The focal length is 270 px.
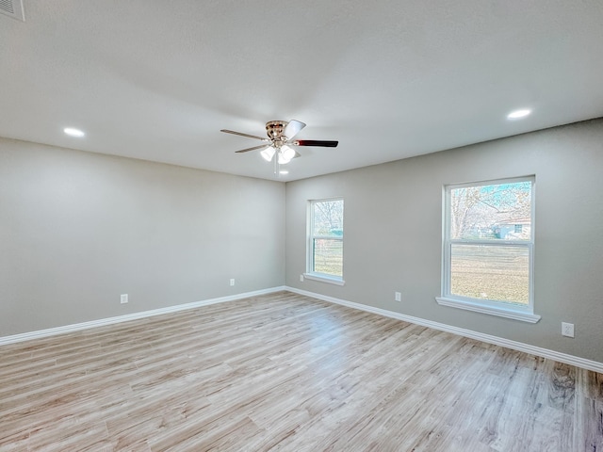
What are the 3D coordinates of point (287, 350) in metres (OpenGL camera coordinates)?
(-0.15, -1.38, -3.01)

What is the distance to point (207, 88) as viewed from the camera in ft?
6.72

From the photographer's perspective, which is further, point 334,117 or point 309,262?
point 309,262

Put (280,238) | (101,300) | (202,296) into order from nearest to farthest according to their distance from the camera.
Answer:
(101,300), (202,296), (280,238)

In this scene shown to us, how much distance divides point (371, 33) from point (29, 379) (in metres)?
3.81

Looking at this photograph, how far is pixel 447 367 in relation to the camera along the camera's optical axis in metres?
2.65

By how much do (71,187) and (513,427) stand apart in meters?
5.17

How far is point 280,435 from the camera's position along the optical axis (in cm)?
177

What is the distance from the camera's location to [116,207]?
154 inches

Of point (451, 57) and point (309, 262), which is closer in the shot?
point (451, 57)

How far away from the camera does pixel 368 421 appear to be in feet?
6.29

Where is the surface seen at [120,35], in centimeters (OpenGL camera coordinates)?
(-99, 105, -149)

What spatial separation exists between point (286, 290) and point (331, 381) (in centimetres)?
350

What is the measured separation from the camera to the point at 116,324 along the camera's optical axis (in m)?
3.81

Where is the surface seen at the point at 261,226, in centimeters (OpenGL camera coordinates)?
(-83, -1, -559)

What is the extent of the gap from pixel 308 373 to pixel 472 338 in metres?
2.19

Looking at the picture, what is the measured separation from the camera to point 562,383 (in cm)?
236

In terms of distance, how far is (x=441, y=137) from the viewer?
3090 millimetres

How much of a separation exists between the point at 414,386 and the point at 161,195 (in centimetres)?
420

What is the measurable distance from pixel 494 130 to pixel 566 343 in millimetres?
2290

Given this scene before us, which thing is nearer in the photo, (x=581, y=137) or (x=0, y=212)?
(x=581, y=137)

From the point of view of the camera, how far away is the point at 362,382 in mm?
2393

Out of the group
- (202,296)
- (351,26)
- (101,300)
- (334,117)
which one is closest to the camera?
(351,26)
